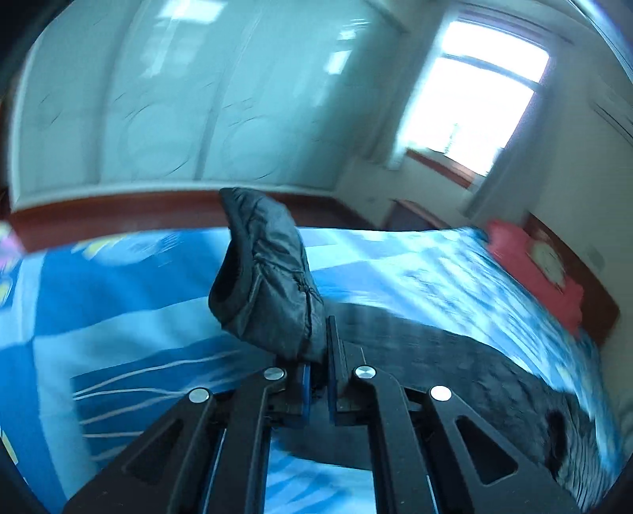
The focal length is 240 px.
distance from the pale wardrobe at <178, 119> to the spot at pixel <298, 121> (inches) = 36.1
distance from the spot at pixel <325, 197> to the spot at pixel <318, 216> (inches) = 14.9
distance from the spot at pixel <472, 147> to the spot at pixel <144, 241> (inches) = 86.0
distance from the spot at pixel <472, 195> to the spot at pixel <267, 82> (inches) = 64.0
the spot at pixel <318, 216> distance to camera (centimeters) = 205.9
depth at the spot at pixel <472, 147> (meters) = 1.525
